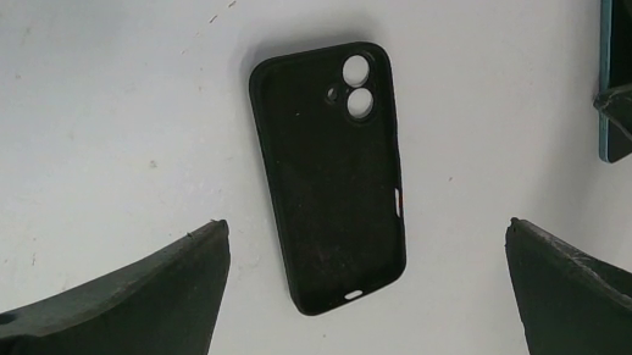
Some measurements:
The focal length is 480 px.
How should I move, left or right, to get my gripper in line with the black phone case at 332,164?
Left.
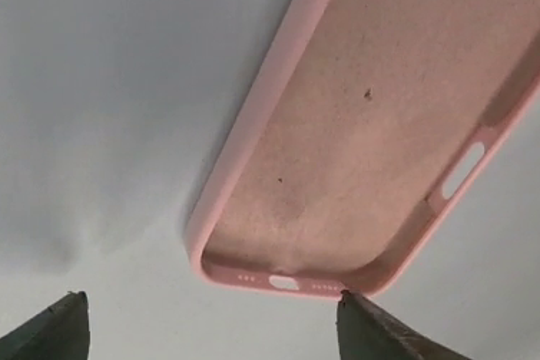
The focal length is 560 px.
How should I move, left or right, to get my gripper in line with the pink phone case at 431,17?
Right.
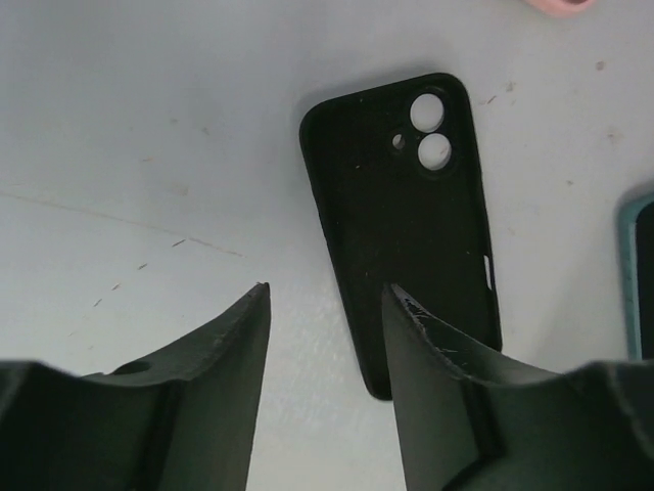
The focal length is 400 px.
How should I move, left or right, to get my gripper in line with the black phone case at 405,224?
Right.
